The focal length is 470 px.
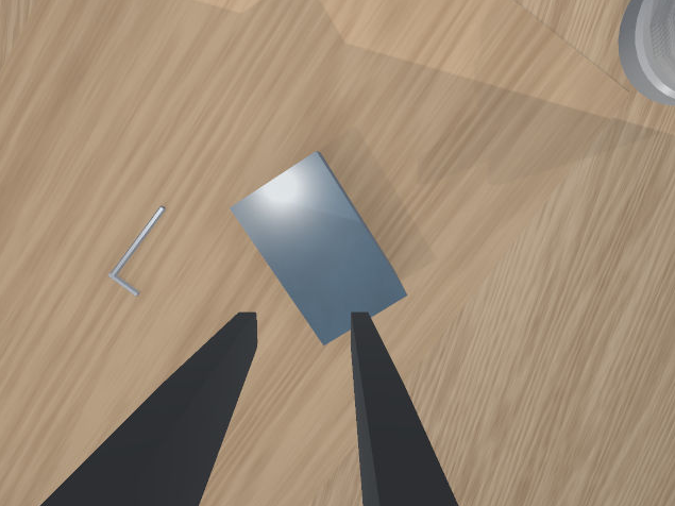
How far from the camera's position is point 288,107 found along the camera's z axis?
316 mm

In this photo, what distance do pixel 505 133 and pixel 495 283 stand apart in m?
0.107

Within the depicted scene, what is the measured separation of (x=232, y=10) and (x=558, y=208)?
0.855 ft

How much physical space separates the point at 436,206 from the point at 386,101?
0.264 feet

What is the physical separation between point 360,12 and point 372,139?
0.268 feet

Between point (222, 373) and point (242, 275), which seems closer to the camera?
point (222, 373)

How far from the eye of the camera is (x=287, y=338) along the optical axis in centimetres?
35.0

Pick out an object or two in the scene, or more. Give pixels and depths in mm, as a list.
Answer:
- hex key [132, 251]: 333 mm
- block [319, 247]: 274 mm

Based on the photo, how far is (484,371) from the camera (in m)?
0.356

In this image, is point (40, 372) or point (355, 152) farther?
point (40, 372)

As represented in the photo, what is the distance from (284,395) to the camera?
359 mm

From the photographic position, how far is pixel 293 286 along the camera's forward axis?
27.8cm

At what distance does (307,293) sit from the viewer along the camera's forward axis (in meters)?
0.279

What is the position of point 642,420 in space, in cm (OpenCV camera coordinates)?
(23.8, 13.1, 36.4)

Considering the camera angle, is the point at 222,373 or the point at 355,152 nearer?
the point at 222,373

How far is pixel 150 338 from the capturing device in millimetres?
350

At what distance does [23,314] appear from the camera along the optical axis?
0.346 metres

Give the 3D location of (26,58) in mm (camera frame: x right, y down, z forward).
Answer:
(-208, -129, 310)
